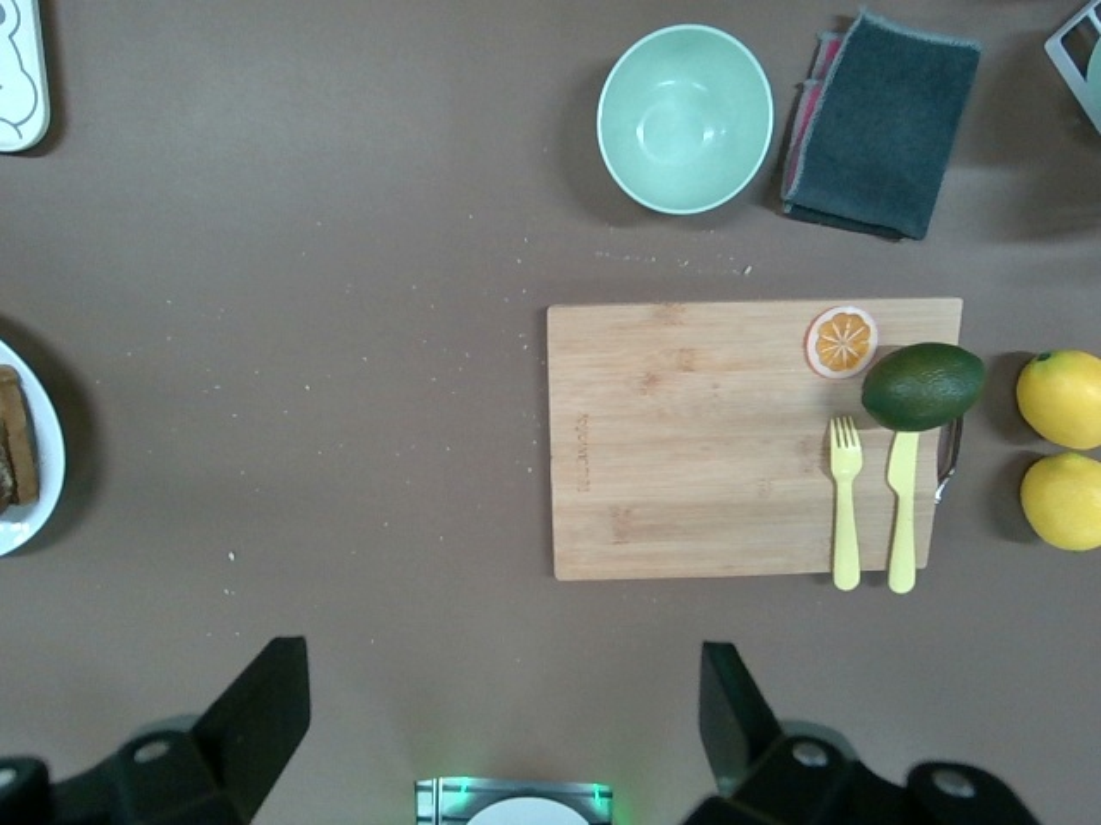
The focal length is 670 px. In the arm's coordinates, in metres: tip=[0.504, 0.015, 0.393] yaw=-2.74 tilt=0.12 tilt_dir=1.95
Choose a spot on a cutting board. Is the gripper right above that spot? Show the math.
Cutting board: pixel (690, 408)
Going straight down, the gripper lands at: (537, 374)
Gap right in the picture: about 0.124 m
Gap up in the picture: about -0.026 m
Picture right, in the arm's axes = (cos(yaw), sin(yaw)) = (cos(-2.74), sin(-2.74)) = (-0.920, -0.391)
Picture up, in the arm's axes = (-sin(yaw), cos(yaw)) = (0.391, -0.920)
Move = gap right * picture right + gap up * picture up = 0.124 * (-0.920, -0.391) + (-0.026) * (0.391, -0.920) = (-0.124, -0.025) m
New position = tip + move = (0.504, 0.015) + (-0.124, -0.025) = (0.380, -0.010) m
Length of the move = sqrt((-0.124)^2 + (-0.025)^2) = 0.126 m
Lined up (within 0.02 m)? 0.126 >= 0.02, so no
